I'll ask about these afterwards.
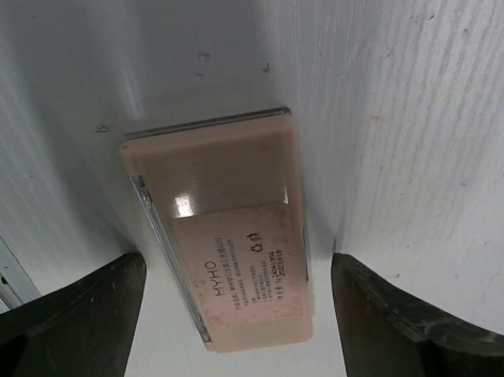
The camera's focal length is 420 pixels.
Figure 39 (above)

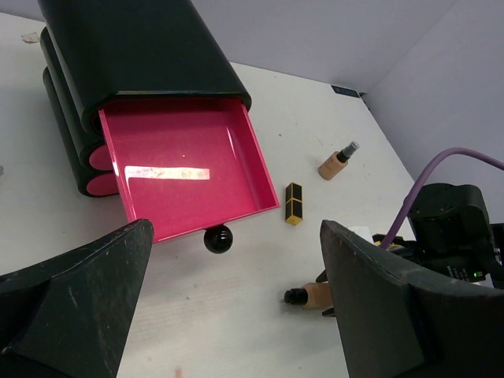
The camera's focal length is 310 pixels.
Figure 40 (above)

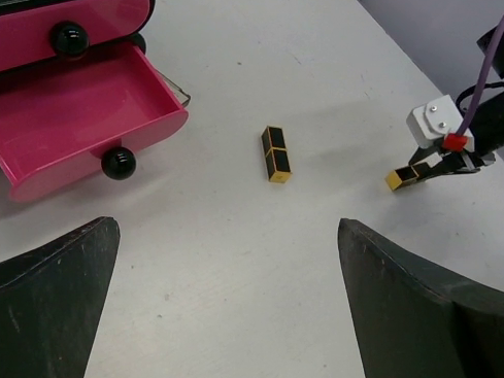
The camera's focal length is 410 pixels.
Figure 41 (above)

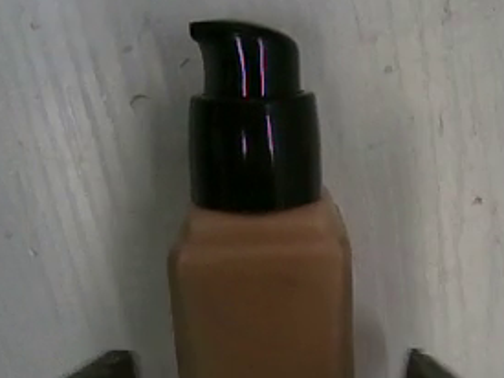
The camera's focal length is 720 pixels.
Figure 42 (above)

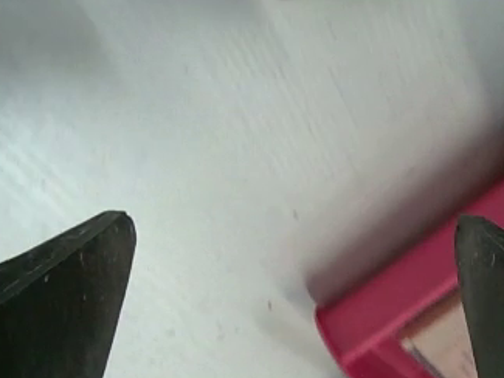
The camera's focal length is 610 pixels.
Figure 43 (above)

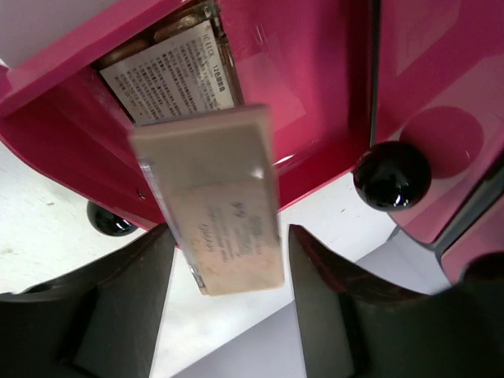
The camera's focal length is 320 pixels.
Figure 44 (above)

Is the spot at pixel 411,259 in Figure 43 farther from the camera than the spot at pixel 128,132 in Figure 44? Yep
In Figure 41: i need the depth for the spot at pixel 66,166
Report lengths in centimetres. 32.7 cm
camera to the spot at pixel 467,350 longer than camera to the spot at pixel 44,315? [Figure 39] Nope
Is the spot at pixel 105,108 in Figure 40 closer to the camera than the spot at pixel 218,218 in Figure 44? Nope
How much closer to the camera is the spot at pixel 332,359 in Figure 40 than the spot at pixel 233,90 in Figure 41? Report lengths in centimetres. 14.7 cm
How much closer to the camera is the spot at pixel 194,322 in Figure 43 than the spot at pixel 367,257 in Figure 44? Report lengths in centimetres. 61.4 cm
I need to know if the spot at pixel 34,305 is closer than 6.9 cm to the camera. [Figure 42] Nope
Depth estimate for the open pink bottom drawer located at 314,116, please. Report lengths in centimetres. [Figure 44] 22.1 cm
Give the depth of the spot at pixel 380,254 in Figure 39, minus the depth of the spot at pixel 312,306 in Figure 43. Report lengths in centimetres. -12.1 cm
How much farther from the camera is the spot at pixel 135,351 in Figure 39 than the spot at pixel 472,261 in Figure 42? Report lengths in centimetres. 3.8 cm
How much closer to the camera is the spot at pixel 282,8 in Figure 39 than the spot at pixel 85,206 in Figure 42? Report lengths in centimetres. 5.4 cm
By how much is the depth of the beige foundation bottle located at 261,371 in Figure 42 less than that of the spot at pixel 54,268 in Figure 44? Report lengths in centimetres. 10.3 cm
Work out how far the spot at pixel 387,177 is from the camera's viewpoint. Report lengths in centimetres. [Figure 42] 14.7 cm
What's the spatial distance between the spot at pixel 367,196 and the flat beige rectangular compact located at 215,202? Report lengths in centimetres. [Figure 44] 6.8 cm
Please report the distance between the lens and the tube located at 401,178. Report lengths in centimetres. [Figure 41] 58.5 cm
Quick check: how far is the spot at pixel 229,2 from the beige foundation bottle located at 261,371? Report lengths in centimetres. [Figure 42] 7.0 cm
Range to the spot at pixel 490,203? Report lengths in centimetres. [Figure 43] 24.5 cm
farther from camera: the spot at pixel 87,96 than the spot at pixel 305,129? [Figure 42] Yep
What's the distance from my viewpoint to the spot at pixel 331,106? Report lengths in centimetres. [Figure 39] 11.4 cm
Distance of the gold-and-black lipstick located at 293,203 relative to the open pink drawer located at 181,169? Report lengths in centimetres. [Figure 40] 24.8 cm
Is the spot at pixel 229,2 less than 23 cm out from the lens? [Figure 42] Yep
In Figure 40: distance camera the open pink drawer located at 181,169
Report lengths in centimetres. 34.2 cm
